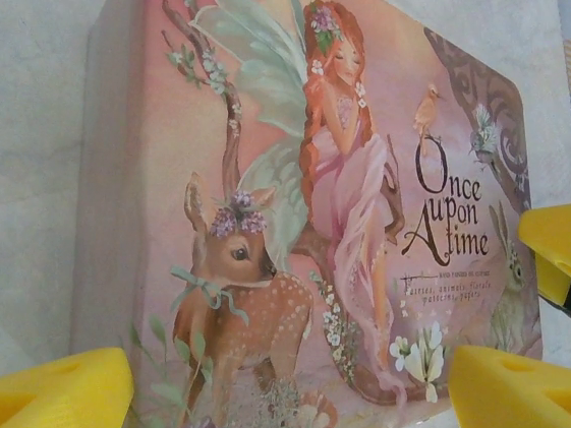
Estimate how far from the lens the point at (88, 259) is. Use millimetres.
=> 140
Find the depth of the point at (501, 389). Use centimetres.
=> 7.2
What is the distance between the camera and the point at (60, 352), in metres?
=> 0.157
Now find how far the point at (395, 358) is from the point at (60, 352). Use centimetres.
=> 13.2
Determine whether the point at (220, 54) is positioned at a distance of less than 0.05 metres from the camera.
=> no
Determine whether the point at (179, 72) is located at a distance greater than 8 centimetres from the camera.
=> yes
